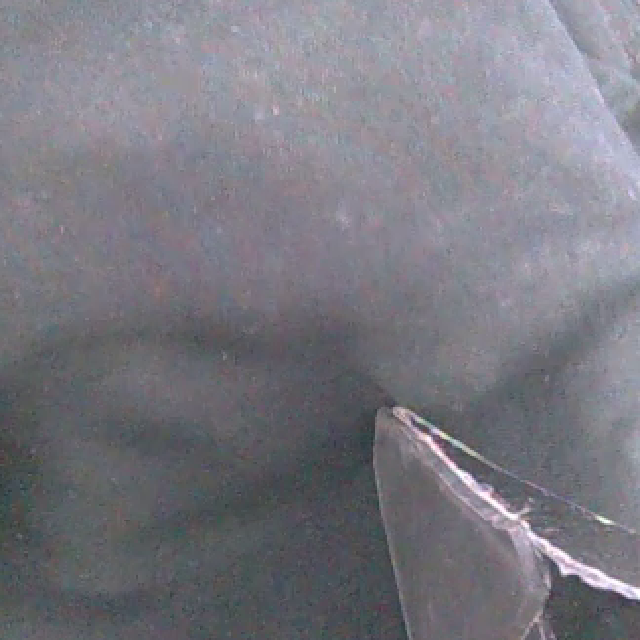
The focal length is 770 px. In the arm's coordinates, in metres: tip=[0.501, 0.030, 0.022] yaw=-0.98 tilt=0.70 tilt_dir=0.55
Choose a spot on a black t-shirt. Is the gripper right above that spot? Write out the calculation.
Black t-shirt: pixel (162, 113)
Going straight down, the gripper lands at: (171, 423)
Gap right in the image ~ -0.001 m
Gap up in the image ~ 0.059 m
Image right, in the arm's axes = (cos(yaw), sin(yaw)) = (cos(-0.98), sin(-0.98)) = (0.557, -0.830)
Image up, in the arm's axes = (-sin(yaw), cos(yaw)) = (0.830, 0.557)
Move = gap right * image right + gap up * image up = -0.001 * (0.557, -0.830) + 0.059 * (0.830, 0.557) = (0.048, 0.034) m
Goal = tip + move = (0.501, 0.030) + (0.048, 0.034) = (0.549, 0.064) m
Distance to move = sqrt(0.048**2 + 0.034**2) = 0.059 m
Lined up (within 0.02 m)? 0.059 >= 0.02, so no
